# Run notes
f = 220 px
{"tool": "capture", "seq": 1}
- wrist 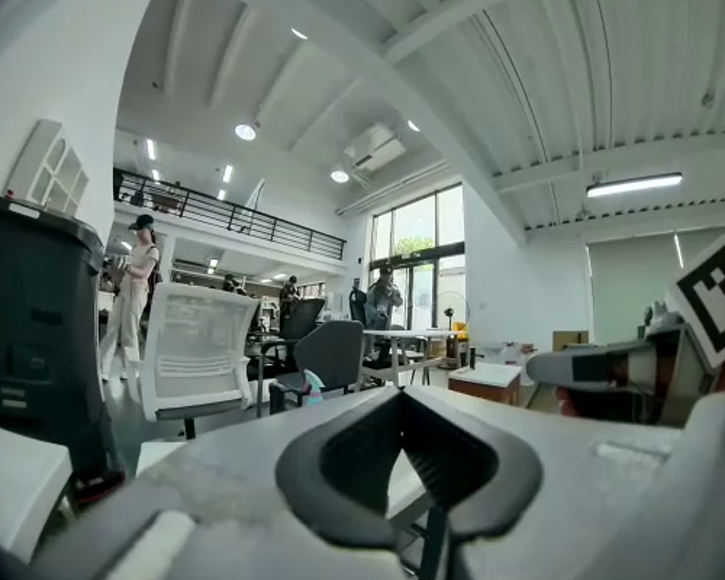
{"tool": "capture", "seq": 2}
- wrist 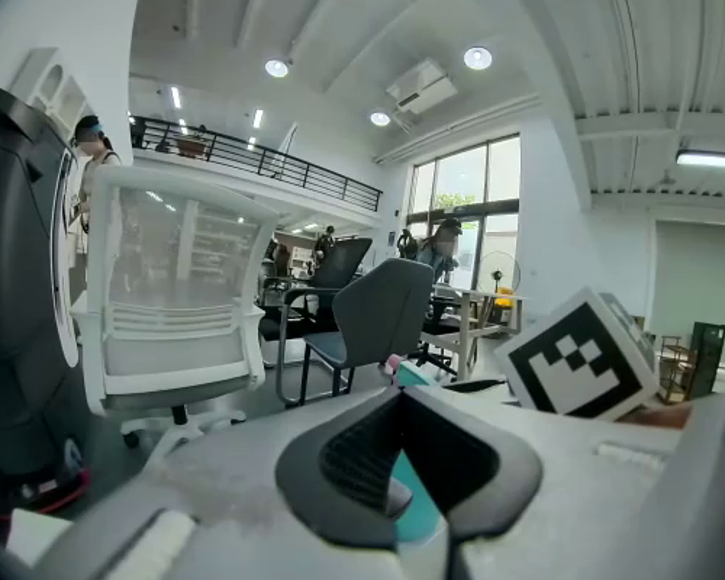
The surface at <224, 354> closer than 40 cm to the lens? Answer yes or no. no
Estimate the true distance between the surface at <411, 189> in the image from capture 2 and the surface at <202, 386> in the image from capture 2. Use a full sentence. Going straight from the surface at <411, 189> in the image from capture 2 to the surface at <202, 386> in the image from capture 2 covers 605 cm.
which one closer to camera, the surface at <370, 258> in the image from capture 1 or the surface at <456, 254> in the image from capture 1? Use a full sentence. Out of the surface at <370, 258> in the image from capture 1 and the surface at <456, 254> in the image from capture 1, closest to the camera is the surface at <456, 254> in the image from capture 1.
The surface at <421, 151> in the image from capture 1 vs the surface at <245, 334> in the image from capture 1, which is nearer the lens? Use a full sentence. Between the surface at <421, 151> in the image from capture 1 and the surface at <245, 334> in the image from capture 1, the one closer to the camera is the surface at <245, 334> in the image from capture 1.
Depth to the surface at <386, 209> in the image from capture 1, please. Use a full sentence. Seen from the camera, the surface at <386, 209> in the image from capture 1 lies at a depth of 616 cm.
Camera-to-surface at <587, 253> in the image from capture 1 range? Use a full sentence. The distance between the lens and the surface at <587, 253> in the image from capture 1 is 248 cm.
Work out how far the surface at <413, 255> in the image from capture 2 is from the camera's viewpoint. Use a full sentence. The surface at <413, 255> in the image from capture 2 is at a depth of 177 cm.
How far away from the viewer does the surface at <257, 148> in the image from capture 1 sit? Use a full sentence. In camera coordinates, the surface at <257, 148> in the image from capture 1 has a depth of 524 cm.
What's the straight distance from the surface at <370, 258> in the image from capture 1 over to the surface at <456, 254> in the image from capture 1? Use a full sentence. The direct distance between the surface at <370, 258> in the image from capture 1 and the surface at <456, 254> in the image from capture 1 works out to 261 cm.
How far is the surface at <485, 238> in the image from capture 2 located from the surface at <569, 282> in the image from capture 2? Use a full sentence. The actual distance between the surface at <485, 238> in the image from capture 2 and the surface at <569, 282> in the image from capture 2 is close to 185 cm.
